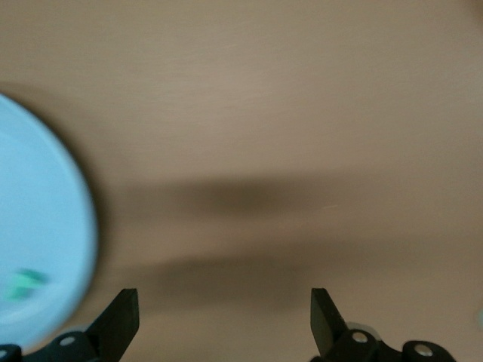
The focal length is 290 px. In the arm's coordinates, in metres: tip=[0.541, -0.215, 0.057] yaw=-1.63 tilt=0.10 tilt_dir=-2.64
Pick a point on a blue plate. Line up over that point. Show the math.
Blue plate: at (38, 250)
Where the gripper would land: (226, 249)
Error right in the picture ≈ -0.139 m
Error up in the picture ≈ 0.008 m
Picture right, in the arm's axes = (cos(yaw), sin(yaw)) = (cos(-1.63), sin(-1.63)) = (-0.059, -0.998)
Picture up, in the arm's axes = (-sin(yaw), cos(yaw)) = (0.998, -0.059)
Move = error right × picture right + error up × picture up = -0.139 × (-0.059, -0.998) + 0.008 × (0.998, -0.059) = (0.016, 0.138) m
New position = tip + move = (0.541, -0.215) + (0.016, 0.138) = (0.557, -0.077) m
Distance to move = √(0.016² + 0.138²) = 0.139 m
Lined up already (within 0.02 m)? 0.139 ≥ 0.02, so no
